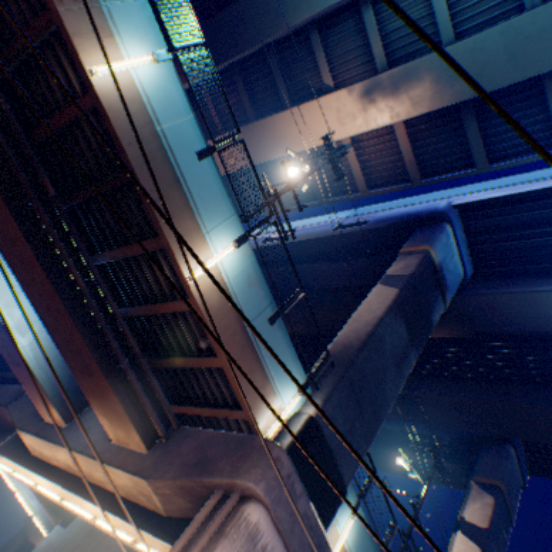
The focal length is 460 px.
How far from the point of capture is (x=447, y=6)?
1872cm

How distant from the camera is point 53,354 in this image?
55.0ft

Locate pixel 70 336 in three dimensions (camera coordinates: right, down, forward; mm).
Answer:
(-6000, 1749, 12712)

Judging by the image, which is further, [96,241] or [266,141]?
[266,141]

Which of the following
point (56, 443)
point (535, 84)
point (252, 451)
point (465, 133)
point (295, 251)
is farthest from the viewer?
point (295, 251)

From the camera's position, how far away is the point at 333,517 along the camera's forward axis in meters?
13.6

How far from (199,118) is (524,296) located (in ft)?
65.9

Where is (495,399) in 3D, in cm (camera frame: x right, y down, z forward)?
(1183, 669, 2627)

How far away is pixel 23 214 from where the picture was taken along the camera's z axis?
11.2 meters

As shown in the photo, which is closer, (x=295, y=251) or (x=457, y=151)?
(x=457, y=151)

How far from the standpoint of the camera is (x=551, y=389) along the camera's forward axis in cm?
2560

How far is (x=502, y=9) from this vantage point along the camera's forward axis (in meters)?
17.9

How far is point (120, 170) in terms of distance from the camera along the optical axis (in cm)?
1071

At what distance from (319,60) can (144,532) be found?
2070 centimetres

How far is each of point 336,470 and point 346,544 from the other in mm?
3316

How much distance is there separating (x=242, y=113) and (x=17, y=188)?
667 inches

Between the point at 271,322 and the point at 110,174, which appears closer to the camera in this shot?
the point at 110,174

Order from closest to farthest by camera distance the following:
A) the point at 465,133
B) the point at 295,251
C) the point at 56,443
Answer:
the point at 56,443 → the point at 465,133 → the point at 295,251

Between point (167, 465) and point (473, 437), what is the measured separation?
21.8 meters

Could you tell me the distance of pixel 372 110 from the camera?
20.6 m

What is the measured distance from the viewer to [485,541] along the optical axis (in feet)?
76.4

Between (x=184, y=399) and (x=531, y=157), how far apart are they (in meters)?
16.9

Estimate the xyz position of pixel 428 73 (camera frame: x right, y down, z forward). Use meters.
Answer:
(6.00, -8.10, 18.75)
